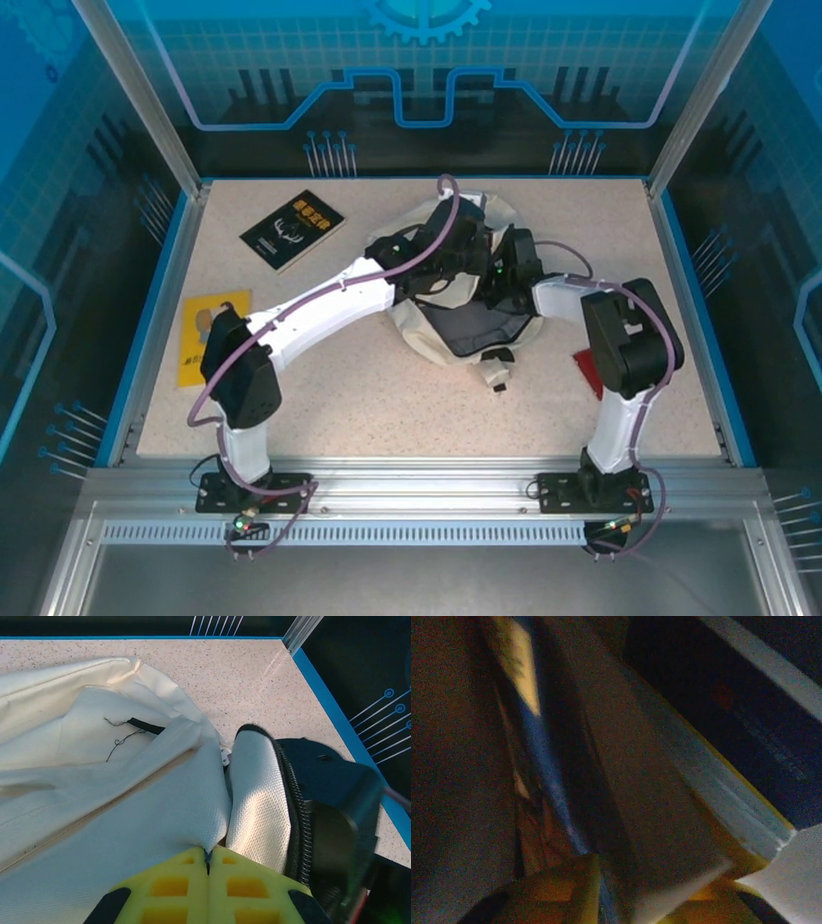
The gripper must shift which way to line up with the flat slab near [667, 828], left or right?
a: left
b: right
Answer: b
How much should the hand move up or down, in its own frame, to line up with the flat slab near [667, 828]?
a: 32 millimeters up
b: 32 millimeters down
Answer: a
